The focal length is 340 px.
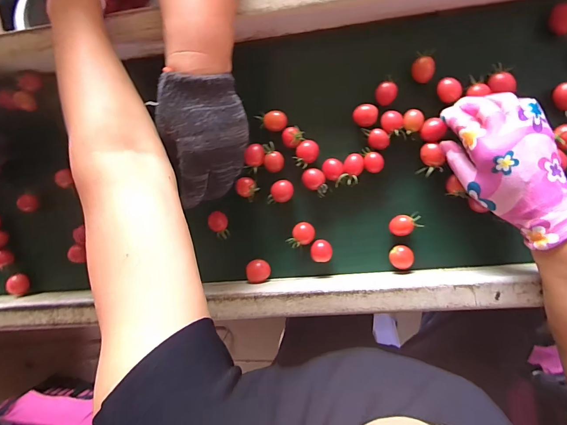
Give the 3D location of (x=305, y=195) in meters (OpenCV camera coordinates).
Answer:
(0.030, -0.022, 0.435)

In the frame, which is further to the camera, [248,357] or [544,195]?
[248,357]

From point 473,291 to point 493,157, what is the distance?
14.5cm

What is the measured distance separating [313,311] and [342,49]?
13.71 inches

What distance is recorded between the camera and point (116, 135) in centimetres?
29.8

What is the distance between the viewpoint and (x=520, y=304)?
0.342 metres

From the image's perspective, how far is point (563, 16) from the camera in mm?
353

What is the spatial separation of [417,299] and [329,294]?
96 mm

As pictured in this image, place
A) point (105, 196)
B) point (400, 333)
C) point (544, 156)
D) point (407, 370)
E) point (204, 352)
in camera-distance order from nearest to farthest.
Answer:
point (204, 352), point (105, 196), point (544, 156), point (407, 370), point (400, 333)

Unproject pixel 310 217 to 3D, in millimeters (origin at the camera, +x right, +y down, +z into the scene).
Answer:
(36, 6, 437)

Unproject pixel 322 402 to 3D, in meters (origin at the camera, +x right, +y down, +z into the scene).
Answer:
(0.032, 0.154, 0.270)

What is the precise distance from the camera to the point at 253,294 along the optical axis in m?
0.395

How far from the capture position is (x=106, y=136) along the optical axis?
0.293 meters

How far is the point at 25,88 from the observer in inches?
18.33

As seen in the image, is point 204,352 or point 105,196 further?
point 105,196

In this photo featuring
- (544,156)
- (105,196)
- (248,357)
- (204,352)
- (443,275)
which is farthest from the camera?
(248,357)

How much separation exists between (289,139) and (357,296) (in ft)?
0.659

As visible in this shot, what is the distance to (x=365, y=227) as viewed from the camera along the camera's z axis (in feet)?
1.429

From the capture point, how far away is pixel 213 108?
32.8 centimetres

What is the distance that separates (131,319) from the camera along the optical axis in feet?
0.781

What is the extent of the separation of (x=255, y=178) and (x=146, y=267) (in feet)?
0.689

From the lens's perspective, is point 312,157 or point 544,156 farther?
point 312,157

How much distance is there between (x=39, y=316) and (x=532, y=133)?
60.5 centimetres
